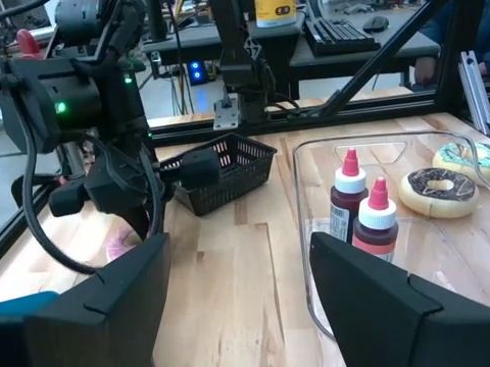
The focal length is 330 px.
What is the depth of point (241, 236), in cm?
41.0
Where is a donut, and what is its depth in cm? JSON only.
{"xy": [439, 193], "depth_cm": 37.6}
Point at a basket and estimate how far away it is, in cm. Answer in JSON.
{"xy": [244, 179], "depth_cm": 46.8}
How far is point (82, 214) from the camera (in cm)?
50.8
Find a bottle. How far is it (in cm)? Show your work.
Pixel: (376, 222)
Edges: (359, 213), (396, 222)
Size in pixels = √((396 − 359)² + (222 − 213)²) = 38 px
True size ≈ 2.9 cm
Depth = focal length × true size / size in pixels = 330 × 2.9 / 38 = 25.2 cm
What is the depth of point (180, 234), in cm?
43.1
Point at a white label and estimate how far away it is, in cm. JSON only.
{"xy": [339, 214], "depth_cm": 32.0}
